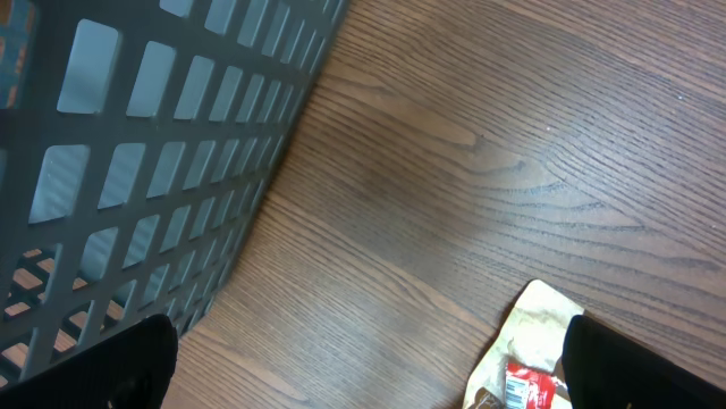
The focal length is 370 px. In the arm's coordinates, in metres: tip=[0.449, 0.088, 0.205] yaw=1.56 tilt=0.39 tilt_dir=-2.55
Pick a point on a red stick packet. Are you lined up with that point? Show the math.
Red stick packet: at (530, 384)
Going straight down, the gripper lands at: (421, 213)
Error right in the image ≈ 0.091 m
Error up in the image ≈ -0.134 m
Image right, in the arm's axes = (cos(yaw), sin(yaw)) = (cos(1.56), sin(1.56)) = (0.011, 1.000)
Image up, in the arm's axes = (-sin(yaw), cos(yaw)) = (-1.000, 0.011)
Move = error right × image right + error up × image up = 0.091 × (0.011, 1.000) + (-0.134) × (-1.000, 0.011) = (0.135, 0.090) m
New position = tip + move = (0.449, 0.088) + (0.135, 0.090) = (0.584, 0.178) m
Length of the move = √(0.135² + 0.090²) = 0.162 m
Lined up (within 0.02 m)? 0.162 ≥ 0.02, so no
